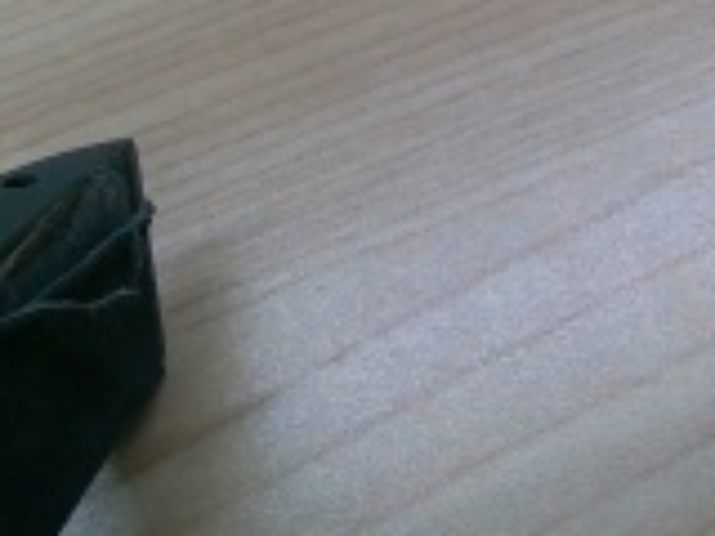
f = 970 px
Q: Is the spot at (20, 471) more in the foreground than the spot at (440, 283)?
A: yes
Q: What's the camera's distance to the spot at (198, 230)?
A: Maybe 0.107 metres.
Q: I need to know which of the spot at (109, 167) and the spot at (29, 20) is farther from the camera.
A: The spot at (29, 20) is further.
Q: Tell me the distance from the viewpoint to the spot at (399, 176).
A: About 0.104 metres from the camera.
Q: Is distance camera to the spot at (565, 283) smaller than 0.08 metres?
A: no
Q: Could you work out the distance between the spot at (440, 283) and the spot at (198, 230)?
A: Close to 0.026 metres.
